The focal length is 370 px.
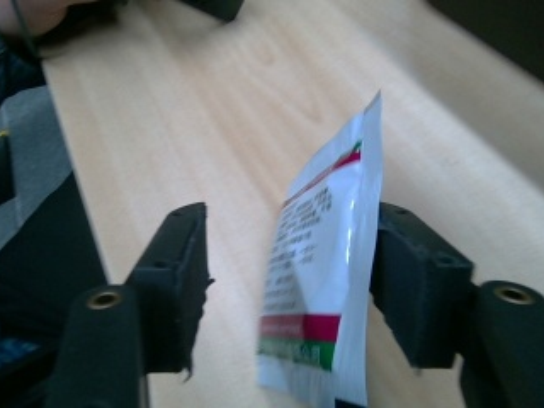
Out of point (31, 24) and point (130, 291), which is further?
point (31, 24)

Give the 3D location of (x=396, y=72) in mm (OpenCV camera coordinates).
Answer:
(59, -62, 177)

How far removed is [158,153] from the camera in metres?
0.195

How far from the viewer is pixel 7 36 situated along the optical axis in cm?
23.7

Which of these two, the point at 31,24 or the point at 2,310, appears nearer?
the point at 31,24

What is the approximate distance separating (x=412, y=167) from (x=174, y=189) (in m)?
0.110

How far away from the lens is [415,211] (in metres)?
0.147

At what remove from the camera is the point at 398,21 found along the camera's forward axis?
0.620 ft

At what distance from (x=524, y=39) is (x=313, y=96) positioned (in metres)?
0.092

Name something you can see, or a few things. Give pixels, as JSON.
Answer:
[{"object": "sachet", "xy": [322, 281]}]

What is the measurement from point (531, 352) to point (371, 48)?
0.166 m

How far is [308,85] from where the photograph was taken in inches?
7.39

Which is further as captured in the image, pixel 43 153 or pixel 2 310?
pixel 43 153

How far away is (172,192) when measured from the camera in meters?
0.182

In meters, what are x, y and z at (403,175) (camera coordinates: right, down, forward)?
(0.054, -0.012, 0.155)

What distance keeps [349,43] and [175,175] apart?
0.112m

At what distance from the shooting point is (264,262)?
15.5 centimetres

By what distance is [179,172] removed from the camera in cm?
18.7
